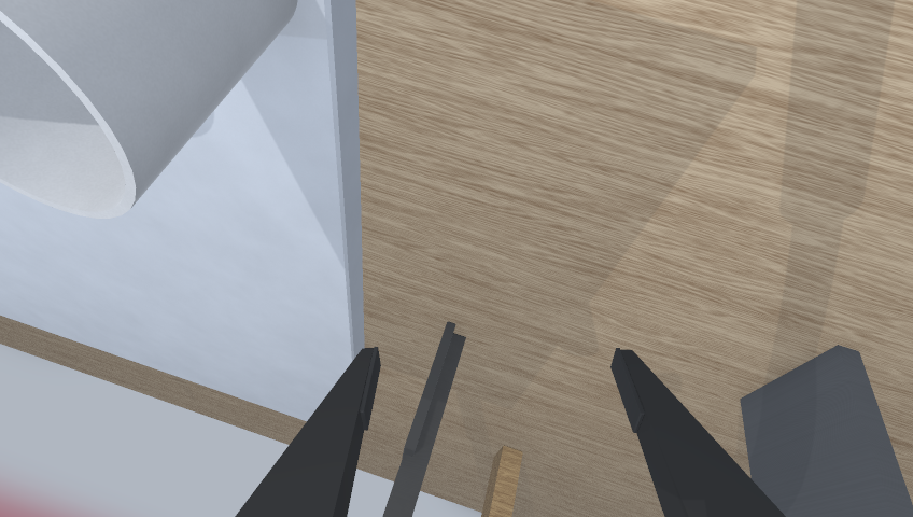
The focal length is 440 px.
**The cup, left of the hand or right of it?**
Left.

**Going 0.9 centimeters along the direction the fingers point: short of the cup still? Yes or no?**
Yes.

**To get my fingers lined up with point <33, 29>, which way and how far do I move sideways in centimetres?**
Left by 10.2 centimeters.

**Which direction and how far sideways to align the fingertips with point <76, 171> in centimetres?**
Left by 14.3 centimeters.

**My fingers vs point <328, 321>: how far apart, left to right in centimetres?**
Left by 13.5 centimeters.

**Along the approach axis, how far is point <328, 321> ahead of the jaws in centimetres?**
21.0 centimeters.

